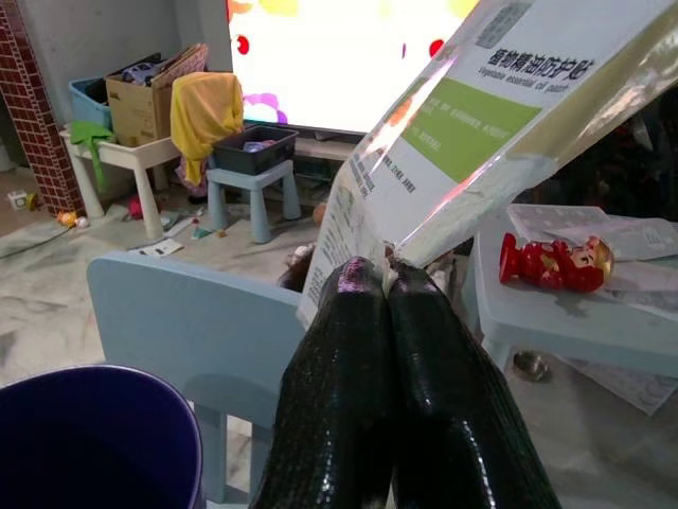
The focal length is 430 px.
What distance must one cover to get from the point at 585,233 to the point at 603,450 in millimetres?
503

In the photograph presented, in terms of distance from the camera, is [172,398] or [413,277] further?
[172,398]

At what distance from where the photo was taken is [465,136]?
11.9cm

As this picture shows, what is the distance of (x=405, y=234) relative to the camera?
0.118m

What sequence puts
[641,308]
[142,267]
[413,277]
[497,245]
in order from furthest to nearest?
[497,245], [641,308], [142,267], [413,277]

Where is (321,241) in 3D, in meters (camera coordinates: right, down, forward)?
(-0.007, -0.003, 0.187)

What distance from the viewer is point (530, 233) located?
3.156ft

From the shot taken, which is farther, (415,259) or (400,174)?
(400,174)

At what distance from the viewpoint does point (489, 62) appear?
0.127 m

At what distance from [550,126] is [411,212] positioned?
41 millimetres

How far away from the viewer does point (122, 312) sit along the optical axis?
57.0 centimetres

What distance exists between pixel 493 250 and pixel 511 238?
8.8 centimetres

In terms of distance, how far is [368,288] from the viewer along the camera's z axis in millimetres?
77

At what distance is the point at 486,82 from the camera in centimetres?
12.3

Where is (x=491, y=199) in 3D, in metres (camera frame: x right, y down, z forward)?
(0.035, -0.011, 0.098)

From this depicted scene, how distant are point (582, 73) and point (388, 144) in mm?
75

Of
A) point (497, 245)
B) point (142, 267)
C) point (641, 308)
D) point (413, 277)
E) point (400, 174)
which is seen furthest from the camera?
point (497, 245)

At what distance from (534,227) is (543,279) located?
264 mm

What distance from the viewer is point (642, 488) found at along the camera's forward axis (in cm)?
90.9

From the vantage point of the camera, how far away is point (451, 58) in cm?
14.5

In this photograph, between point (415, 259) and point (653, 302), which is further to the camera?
point (653, 302)

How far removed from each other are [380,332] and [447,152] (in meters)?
0.073

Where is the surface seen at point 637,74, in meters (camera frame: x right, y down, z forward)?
(0.057, -0.033, 0.083)
